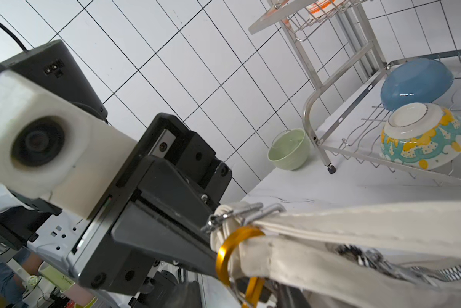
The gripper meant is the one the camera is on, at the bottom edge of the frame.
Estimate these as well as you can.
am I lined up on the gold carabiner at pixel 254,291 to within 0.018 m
yes
